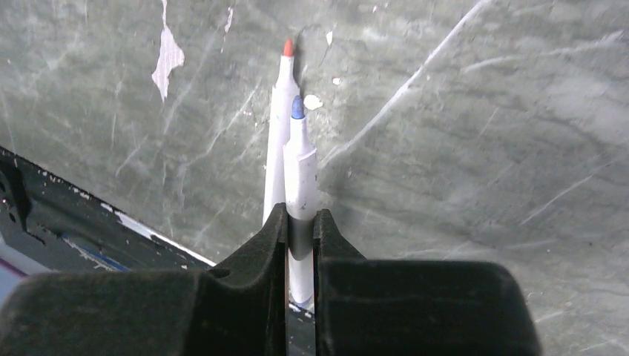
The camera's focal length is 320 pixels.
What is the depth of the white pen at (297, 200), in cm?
13.0
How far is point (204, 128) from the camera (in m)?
0.177
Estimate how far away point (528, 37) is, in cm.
11.0
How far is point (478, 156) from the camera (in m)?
0.133
